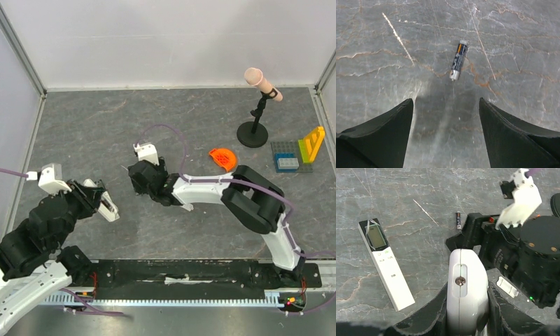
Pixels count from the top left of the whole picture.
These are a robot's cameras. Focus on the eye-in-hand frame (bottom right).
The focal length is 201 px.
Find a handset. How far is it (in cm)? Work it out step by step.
Pixel: (387, 266)
Edges: (366, 220), (405, 307)
Span in the image = √((405 - 366)² + (307 - 220)²) = 95 px
True span ≈ 14.9 cm
Distance = focal length × true span / span in the image = 201 × 14.9 / 95 = 31.5 cm
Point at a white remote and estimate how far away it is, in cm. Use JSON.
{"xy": [466, 303], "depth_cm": 9.6}
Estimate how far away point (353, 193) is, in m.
0.34
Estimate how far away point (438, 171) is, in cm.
44.0
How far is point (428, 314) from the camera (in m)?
0.09
